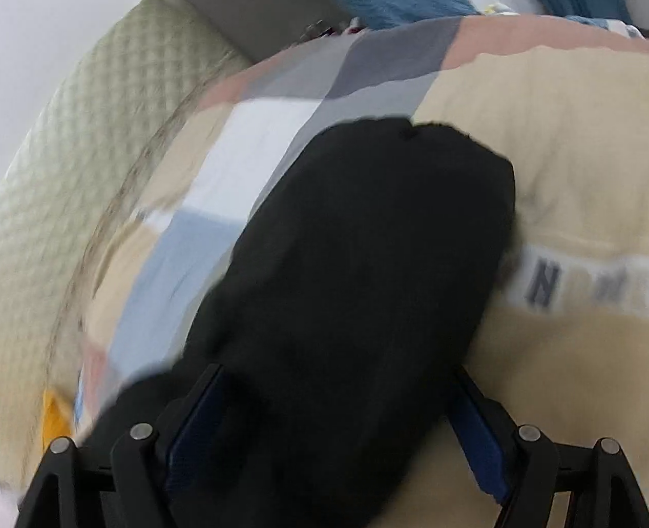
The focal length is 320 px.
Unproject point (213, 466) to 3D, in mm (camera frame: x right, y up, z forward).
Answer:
(-42, -74, 94)

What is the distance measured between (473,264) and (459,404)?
0.051 m

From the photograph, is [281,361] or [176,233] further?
[176,233]

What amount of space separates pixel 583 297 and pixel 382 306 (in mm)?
90

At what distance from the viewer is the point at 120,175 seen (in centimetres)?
62.8

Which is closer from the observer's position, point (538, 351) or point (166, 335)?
point (538, 351)

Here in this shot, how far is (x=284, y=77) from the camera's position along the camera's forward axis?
426mm

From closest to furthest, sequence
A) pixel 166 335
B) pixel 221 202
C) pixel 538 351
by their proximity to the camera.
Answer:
pixel 538 351 < pixel 166 335 < pixel 221 202

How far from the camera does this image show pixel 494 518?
77 millimetres

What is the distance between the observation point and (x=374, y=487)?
9.2 cm

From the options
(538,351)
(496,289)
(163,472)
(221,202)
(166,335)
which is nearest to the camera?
(163,472)

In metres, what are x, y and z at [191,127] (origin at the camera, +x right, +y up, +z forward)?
(-0.235, 0.245, 0.488)

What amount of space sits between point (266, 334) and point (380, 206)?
66 mm

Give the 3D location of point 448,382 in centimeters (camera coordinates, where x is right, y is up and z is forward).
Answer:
(4.3, -4.0, 9.8)

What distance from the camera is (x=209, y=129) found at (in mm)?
455

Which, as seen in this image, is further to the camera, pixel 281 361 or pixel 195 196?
pixel 195 196

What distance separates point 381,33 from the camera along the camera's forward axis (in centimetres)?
36.4

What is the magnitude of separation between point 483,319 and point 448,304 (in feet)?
0.129

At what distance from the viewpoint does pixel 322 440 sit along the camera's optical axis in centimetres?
9.6

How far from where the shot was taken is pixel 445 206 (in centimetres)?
11.7

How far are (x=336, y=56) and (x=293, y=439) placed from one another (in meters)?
0.471

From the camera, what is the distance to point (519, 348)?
110 mm

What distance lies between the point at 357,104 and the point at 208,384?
1.046 feet
